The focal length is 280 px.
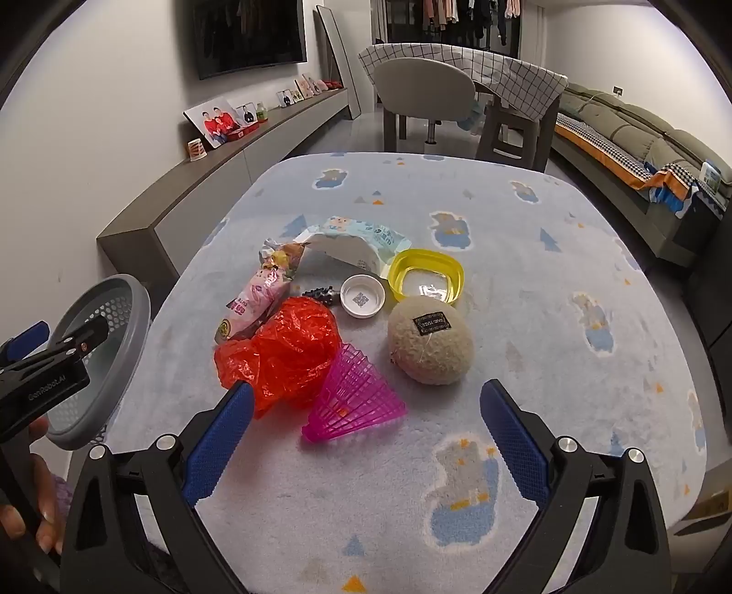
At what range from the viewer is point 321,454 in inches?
7.08

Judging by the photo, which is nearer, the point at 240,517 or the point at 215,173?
the point at 240,517

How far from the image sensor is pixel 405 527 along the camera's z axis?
0.14 meters

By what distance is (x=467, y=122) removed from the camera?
0.93 metres

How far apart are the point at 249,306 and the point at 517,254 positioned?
30.8cm

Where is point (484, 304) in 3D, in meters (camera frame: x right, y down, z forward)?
(0.116, -0.008, 0.263)

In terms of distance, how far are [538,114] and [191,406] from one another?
1.36 m

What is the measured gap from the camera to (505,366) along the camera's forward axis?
0.22m

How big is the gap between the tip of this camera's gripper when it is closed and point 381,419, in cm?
6.2

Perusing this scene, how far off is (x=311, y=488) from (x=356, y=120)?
3228mm

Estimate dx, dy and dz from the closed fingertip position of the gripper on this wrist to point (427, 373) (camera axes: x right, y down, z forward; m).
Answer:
(0.041, 0.006, 0.059)

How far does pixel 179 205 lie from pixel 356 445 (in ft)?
2.59

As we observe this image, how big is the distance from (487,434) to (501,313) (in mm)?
122

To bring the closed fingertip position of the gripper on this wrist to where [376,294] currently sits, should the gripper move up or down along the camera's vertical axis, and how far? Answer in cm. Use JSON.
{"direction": "up", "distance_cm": 5.3}

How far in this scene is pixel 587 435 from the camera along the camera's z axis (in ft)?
0.55

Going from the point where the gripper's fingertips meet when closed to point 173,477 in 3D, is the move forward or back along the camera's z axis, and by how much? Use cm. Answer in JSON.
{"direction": "back", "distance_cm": 8.1}

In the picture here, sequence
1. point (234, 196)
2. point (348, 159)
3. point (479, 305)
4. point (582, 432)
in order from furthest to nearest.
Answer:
point (234, 196)
point (348, 159)
point (479, 305)
point (582, 432)

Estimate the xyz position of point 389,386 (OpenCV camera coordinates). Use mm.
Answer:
(17, 58, 214)

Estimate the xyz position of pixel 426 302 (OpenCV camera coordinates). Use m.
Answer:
(0.045, -0.007, 0.214)

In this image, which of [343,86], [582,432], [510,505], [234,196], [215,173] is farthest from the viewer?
[343,86]

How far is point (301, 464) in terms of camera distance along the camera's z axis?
17.5 centimetres

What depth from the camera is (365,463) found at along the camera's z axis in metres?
0.18

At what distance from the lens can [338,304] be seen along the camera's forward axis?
0.879 ft

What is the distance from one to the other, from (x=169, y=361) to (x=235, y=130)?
1211 mm

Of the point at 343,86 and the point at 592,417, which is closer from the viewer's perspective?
the point at 592,417

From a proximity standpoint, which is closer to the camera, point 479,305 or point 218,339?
point 218,339

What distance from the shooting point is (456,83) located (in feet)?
2.10
